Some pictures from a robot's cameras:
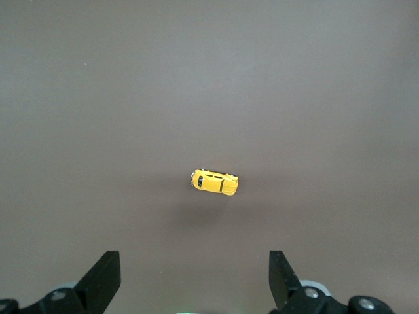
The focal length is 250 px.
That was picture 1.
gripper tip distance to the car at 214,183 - 41.0 cm
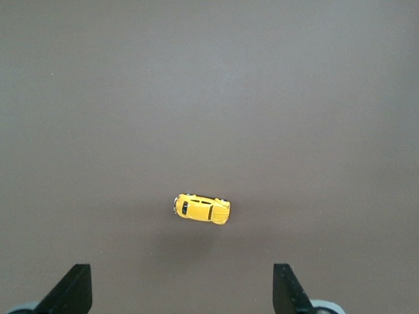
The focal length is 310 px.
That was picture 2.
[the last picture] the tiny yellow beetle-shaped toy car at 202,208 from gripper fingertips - 42.8 cm
